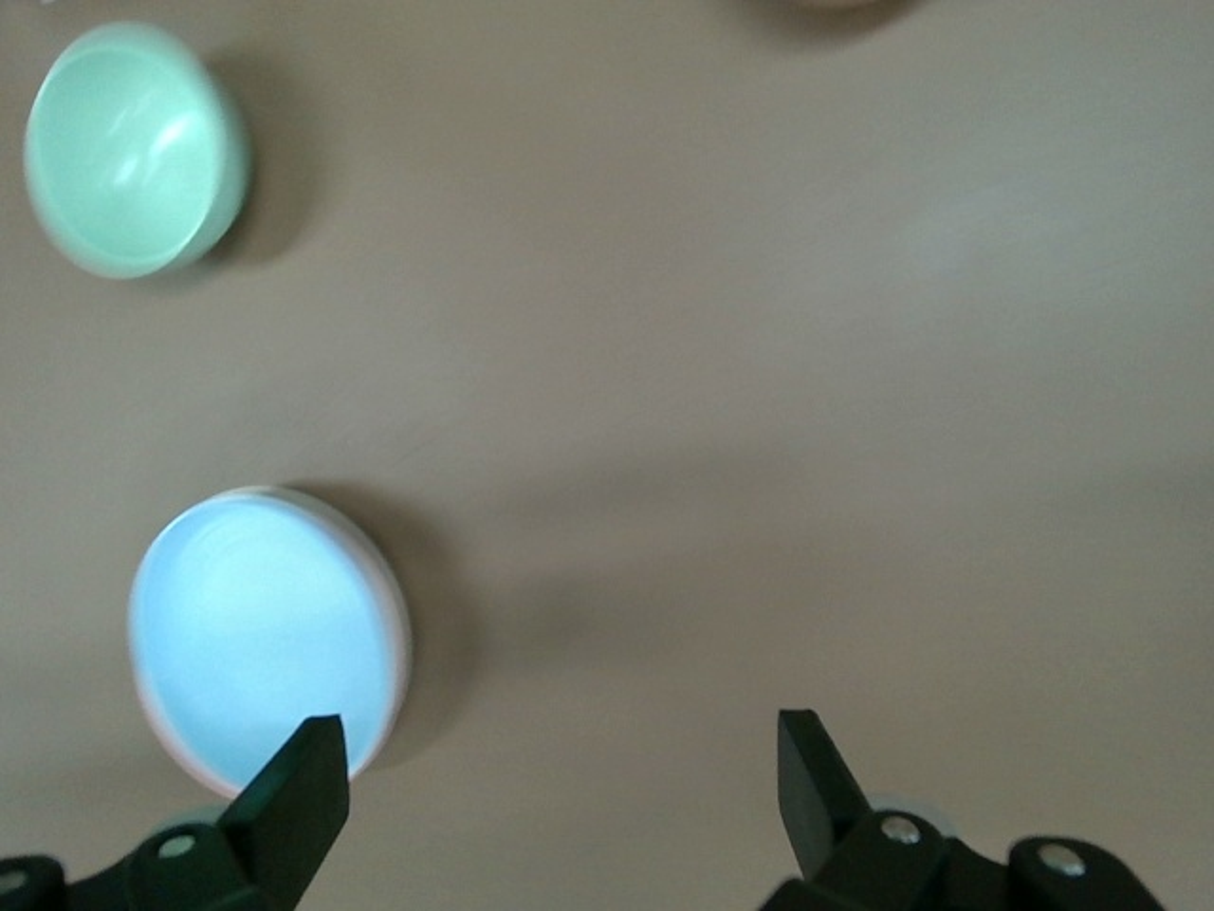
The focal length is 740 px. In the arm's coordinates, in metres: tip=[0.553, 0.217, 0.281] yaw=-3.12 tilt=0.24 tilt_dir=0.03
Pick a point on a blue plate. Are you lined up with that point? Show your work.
Blue plate: at (257, 636)
Going straight down, the gripper lands at: (700, 503)
Gap right in the picture ≈ -0.275 m
Gap up in the picture ≈ -0.084 m
Picture right, in the arm's axes = (cos(yaw), sin(yaw)) = (cos(-3.12), sin(-3.12)) = (-1.000, -0.022)
Picture up, in the arm's axes = (-sin(yaw), cos(yaw)) = (0.022, -1.000)
Move = gap right * picture right + gap up * picture up = -0.275 * (-1.000, -0.022) + (-0.084) * (0.022, -1.000) = (0.273, 0.090) m
Goal = tip + move = (0.553, 0.217) + (0.273, 0.090) = (0.826, 0.307) m
Length of the move = sqrt(0.273^2 + 0.090^2) = 0.287 m
Lined up (within 0.02 m)? 0.287 >= 0.02, so no
